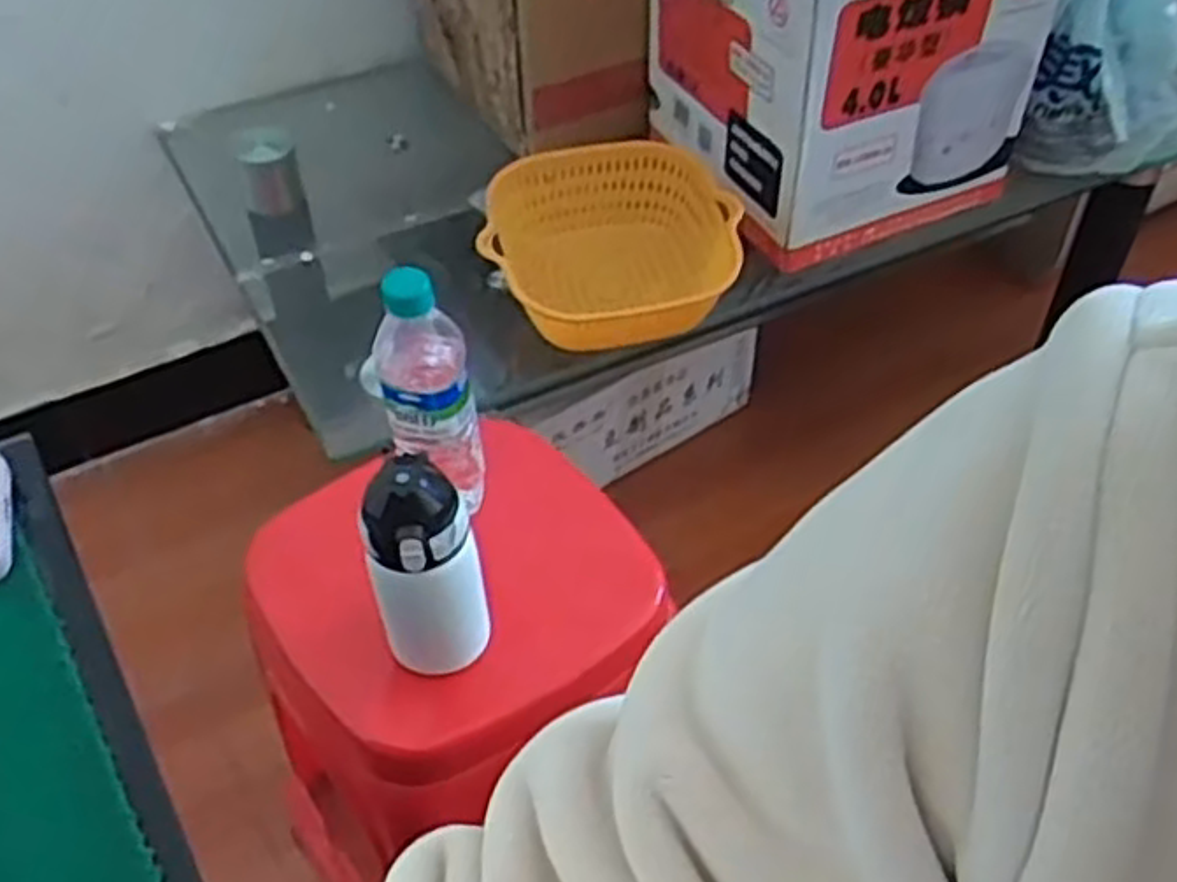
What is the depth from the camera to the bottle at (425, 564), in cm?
75.4
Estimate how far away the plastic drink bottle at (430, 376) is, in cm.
82.5
